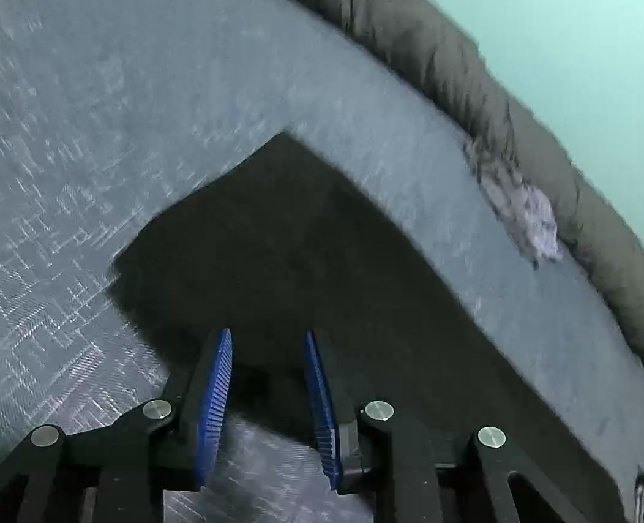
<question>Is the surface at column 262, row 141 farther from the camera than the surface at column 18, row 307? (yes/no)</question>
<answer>yes</answer>
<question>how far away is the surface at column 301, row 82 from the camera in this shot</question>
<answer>0.439 meters</answer>
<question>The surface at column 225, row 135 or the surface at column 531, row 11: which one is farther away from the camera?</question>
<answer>the surface at column 531, row 11</answer>
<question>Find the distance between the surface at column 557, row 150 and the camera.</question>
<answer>0.857 meters</answer>
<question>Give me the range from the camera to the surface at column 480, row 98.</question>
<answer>0.712 meters</answer>
